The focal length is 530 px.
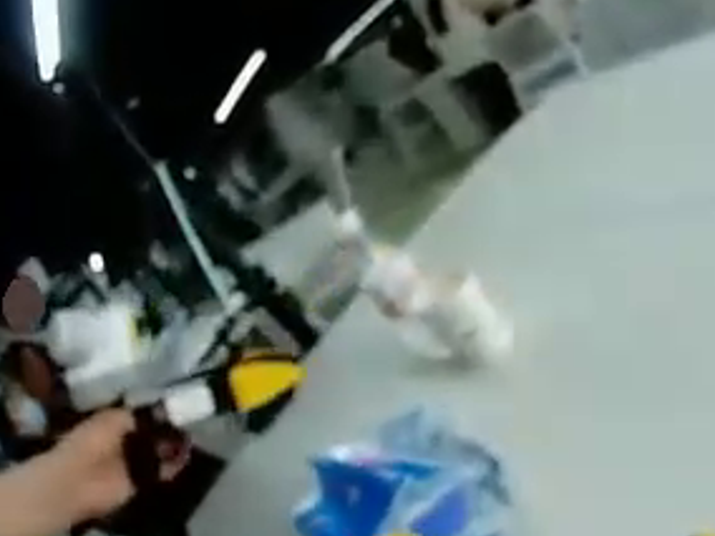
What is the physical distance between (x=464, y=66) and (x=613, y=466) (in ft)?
11.584

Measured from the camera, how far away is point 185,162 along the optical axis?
4799 millimetres

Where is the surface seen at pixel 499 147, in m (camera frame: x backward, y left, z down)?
(-1.045, -0.281, -0.250)

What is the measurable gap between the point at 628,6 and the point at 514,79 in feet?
6.595

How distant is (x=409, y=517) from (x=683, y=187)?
0.402m

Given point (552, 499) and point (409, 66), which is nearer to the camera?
point (552, 499)

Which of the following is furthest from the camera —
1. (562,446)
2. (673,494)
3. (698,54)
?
(698,54)

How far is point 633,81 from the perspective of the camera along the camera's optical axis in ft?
2.706

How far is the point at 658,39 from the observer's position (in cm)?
93.7

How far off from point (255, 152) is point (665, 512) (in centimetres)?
494.9

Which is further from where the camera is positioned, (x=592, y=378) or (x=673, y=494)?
(x=592, y=378)

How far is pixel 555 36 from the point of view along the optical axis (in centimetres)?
257.7

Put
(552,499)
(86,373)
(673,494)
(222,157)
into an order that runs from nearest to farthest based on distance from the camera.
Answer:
(673,494) < (552,499) < (86,373) < (222,157)

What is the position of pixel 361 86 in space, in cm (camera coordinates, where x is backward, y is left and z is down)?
(-464.4, 4.1, -161.4)

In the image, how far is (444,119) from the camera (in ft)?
14.675

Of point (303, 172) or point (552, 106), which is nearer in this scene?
point (552, 106)

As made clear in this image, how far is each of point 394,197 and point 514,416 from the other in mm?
4506

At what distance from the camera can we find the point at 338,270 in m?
1.974

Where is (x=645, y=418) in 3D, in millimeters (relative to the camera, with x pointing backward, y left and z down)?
(-286, -175, 95)

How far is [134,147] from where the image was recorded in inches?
34.69

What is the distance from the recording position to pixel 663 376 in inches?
11.80

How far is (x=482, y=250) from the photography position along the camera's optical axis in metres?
0.686

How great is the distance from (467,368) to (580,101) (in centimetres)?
69.1
